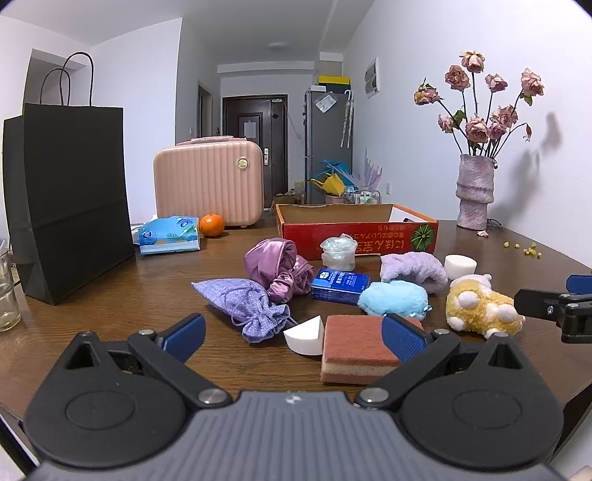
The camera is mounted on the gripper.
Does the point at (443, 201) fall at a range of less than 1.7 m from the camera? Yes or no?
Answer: yes
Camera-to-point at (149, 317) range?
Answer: The depth is 0.32 m.
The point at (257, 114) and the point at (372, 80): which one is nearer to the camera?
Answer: The nearer one is the point at (372, 80).
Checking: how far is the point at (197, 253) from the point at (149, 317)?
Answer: About 0.25 m apart.
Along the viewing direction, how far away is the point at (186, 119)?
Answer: Estimated at 2.86 m.
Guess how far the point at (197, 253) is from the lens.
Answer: Approximately 0.55 m.
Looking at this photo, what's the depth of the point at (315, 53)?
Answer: Approximately 3.54 m.
